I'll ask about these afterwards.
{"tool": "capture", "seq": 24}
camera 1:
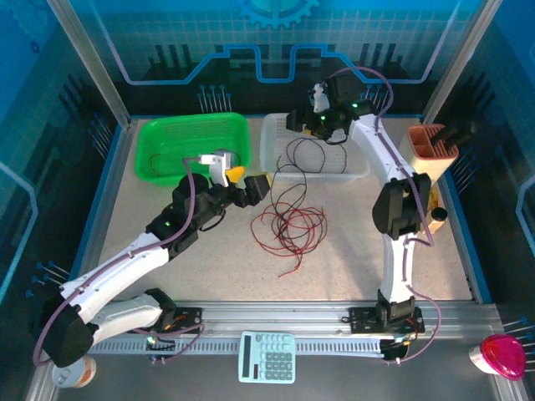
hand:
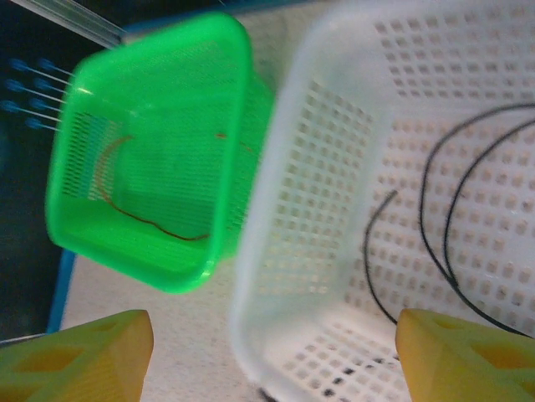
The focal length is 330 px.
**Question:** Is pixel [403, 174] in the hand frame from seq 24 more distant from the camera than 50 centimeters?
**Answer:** no

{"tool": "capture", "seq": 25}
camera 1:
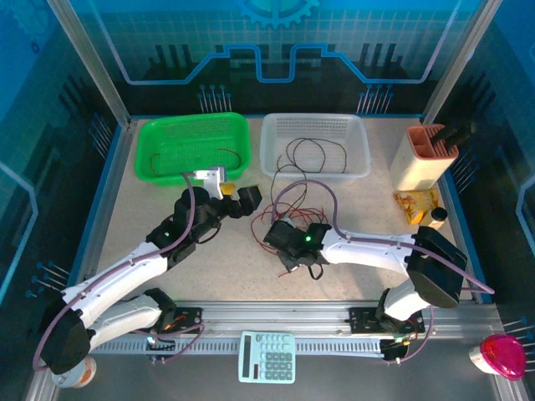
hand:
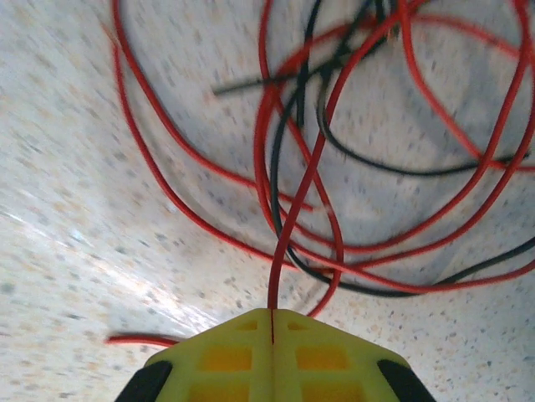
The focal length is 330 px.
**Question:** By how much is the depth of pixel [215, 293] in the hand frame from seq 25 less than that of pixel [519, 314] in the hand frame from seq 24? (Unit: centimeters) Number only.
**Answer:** 7.5

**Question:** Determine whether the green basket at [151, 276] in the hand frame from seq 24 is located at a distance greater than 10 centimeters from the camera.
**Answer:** yes

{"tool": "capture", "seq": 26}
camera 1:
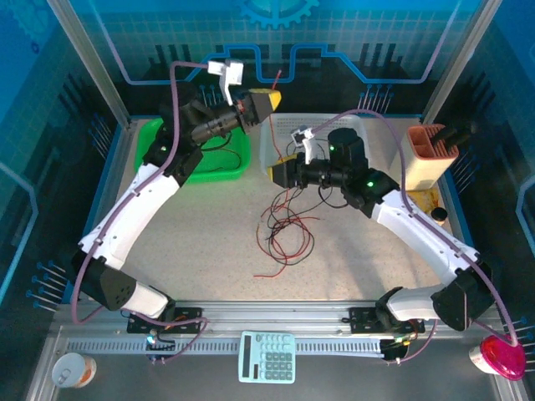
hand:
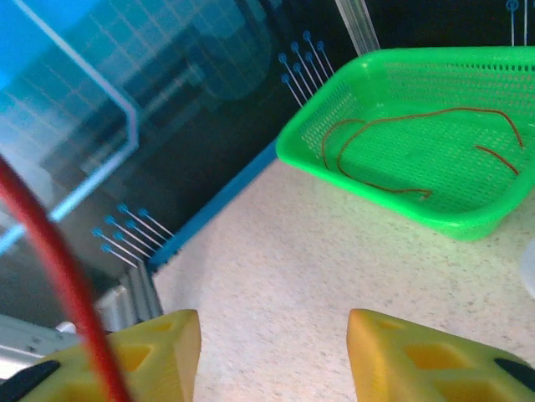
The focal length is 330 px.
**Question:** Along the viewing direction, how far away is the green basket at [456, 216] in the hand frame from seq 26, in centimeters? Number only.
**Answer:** 31.7

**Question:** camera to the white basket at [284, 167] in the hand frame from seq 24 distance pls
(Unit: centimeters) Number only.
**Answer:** 23.6

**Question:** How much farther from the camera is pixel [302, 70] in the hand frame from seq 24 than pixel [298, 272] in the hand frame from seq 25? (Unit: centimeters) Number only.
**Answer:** 8.2

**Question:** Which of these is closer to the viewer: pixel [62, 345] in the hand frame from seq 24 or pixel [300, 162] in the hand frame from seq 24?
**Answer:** pixel [62, 345] in the hand frame from seq 24

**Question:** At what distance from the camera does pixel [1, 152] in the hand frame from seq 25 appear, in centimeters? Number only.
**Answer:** 13.0

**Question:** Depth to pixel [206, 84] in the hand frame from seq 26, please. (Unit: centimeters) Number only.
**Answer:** 65.1

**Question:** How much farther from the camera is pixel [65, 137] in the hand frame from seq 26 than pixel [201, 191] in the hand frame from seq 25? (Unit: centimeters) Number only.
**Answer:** 43.7

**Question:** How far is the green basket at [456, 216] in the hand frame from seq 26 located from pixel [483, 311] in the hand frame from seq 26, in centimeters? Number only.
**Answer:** 11.2

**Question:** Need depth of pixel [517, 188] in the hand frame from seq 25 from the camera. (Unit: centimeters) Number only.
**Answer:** 15.6

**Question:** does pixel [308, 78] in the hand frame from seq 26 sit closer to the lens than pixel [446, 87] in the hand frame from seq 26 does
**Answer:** no

